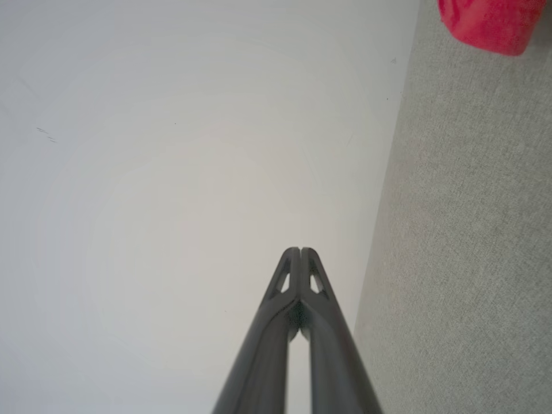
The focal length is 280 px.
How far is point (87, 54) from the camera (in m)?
0.472
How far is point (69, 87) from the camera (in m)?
0.495
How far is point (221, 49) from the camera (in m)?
0.493
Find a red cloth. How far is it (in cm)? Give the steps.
Position in the image: (491, 25)
Opposite edges: (447, 27), (533, 27)
Size in the image = 533 - 447 = 86 px
True size ≈ 3.8 cm
Depth = focal length · true size / size in the image = 280 · 3.8 / 86 = 12.4 cm
